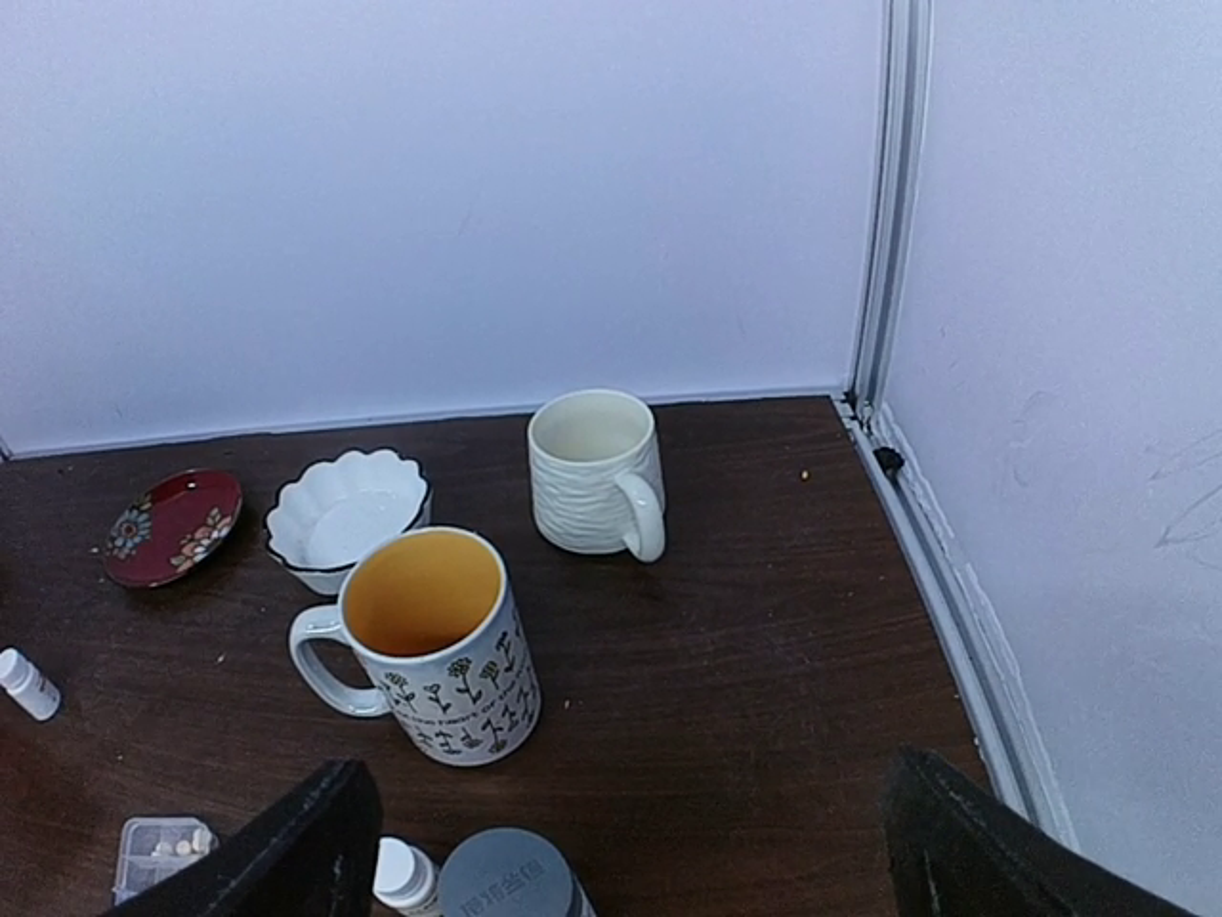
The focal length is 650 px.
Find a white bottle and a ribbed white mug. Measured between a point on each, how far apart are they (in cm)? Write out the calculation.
White bottle: at (405, 877), depth: about 24.1 cm
Ribbed white mug: at (596, 467), depth: about 42.6 cm
Gap in the image plane: about 20.2 cm
Depth gap = 42.6 - 24.1 = 18.5 cm
Total distance = sqrt(gap in the image plane^2 + depth gap^2) = sqrt(20.2^2 + 18.5^2) = 27.4 cm
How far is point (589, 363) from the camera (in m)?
0.635
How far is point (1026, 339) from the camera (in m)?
0.373
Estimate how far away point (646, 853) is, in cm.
30.1
